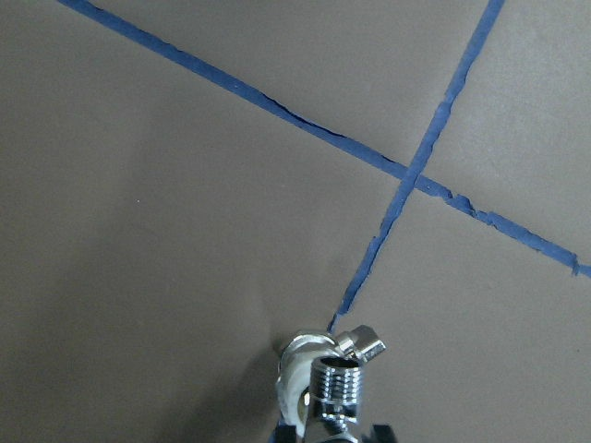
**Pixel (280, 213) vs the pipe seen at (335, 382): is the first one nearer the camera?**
Nope.

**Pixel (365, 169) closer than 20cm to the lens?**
Nope.

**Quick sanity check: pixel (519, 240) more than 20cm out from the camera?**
Yep.

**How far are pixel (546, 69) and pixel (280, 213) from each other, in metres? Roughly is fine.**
Around 0.21m.

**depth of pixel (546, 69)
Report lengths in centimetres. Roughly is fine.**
Around 30cm.

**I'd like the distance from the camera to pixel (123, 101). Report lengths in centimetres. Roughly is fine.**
Around 29cm.

